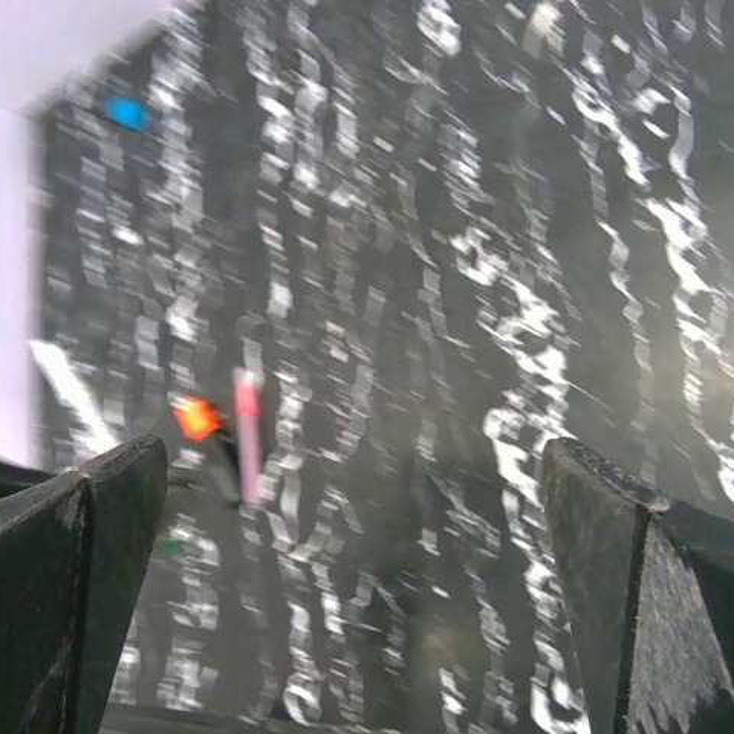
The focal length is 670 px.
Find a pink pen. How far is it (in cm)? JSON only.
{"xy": [243, 378], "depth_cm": 58.3}
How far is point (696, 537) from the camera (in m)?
0.09
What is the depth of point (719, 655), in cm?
7.1
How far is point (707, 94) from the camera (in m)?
0.40
